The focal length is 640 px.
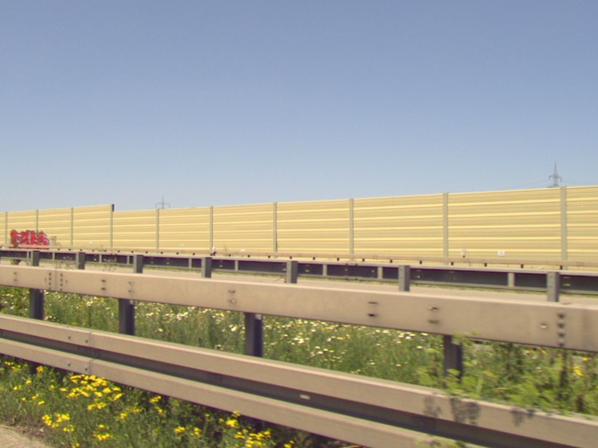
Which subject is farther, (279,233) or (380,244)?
(279,233)

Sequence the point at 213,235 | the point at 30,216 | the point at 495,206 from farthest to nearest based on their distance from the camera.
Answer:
the point at 30,216
the point at 213,235
the point at 495,206

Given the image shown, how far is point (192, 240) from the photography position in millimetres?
39216

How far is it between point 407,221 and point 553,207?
256 inches

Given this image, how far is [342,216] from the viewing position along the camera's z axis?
32.6 meters

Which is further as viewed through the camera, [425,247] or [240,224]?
[240,224]

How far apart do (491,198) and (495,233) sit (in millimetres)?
1483

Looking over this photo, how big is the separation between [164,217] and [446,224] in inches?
756

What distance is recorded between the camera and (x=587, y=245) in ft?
84.8

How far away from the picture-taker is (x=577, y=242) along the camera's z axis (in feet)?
85.5

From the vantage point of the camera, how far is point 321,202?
3344 centimetres

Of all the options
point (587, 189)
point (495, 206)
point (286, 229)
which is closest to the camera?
point (587, 189)

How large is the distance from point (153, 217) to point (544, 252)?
80.5 feet

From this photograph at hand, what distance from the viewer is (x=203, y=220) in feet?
127

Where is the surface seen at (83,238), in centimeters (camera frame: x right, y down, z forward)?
(-1613, 110, 4624)

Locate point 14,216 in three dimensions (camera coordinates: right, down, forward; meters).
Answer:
(-24.15, -0.62, 52.24)

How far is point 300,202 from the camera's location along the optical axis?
34273mm

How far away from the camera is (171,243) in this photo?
4036 cm

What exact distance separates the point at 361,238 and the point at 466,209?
5492mm

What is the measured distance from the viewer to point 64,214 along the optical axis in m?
47.8

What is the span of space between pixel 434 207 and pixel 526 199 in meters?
4.12

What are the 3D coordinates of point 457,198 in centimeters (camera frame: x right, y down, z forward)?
(704, -110, 2905)

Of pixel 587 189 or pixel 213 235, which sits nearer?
pixel 587 189
